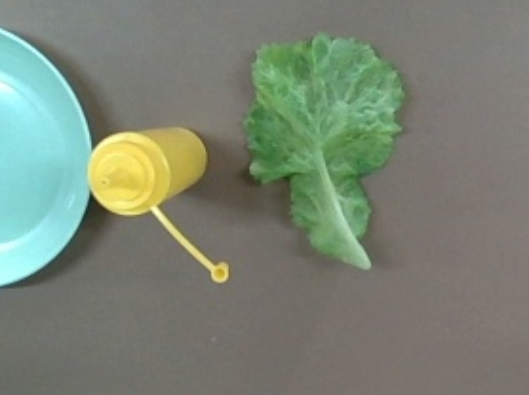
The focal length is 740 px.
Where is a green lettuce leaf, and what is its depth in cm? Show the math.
Pixel: (322, 128)
Endpoints: (299, 223), (340, 38)
Size in pixels = √((340 - 299)² + (223 - 38)²) = 189 px
True size ≈ 13.8 cm
Depth = focal length · true size / size in pixels = 740 · 13.8 / 189 = 54.0 cm
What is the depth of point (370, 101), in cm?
53.4
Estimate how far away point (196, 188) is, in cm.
56.1
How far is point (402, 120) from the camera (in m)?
0.551
